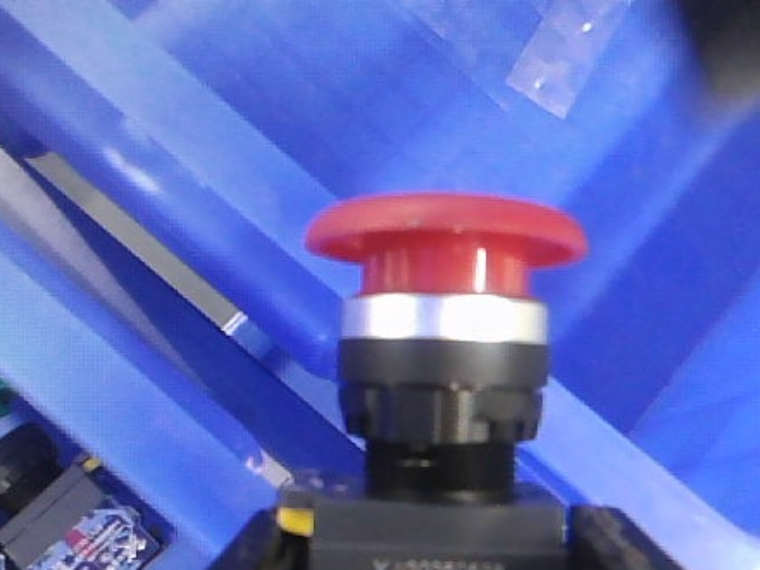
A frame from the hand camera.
How wide must the gripper open to fit around the red-capped push button? Use centimetres. Number only. 1.2
Report the longest visible dimension of the red-capped push button. Use centimetres. Number only. 3.5
